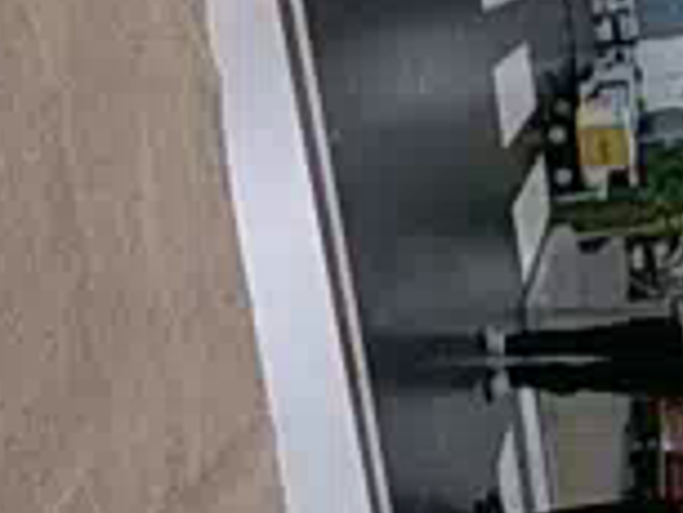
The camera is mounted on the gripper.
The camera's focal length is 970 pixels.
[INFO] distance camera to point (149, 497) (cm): 40.1
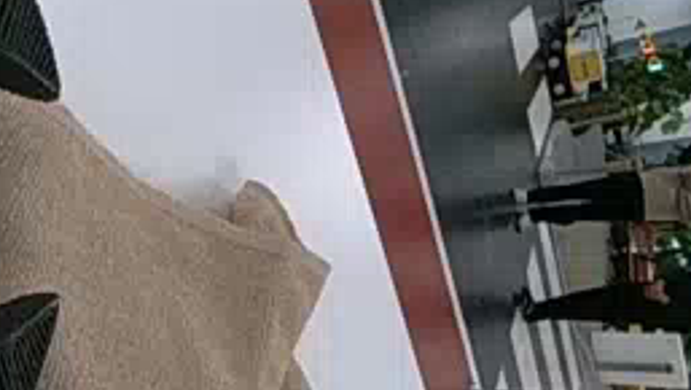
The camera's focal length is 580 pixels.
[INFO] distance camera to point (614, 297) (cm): 453.8
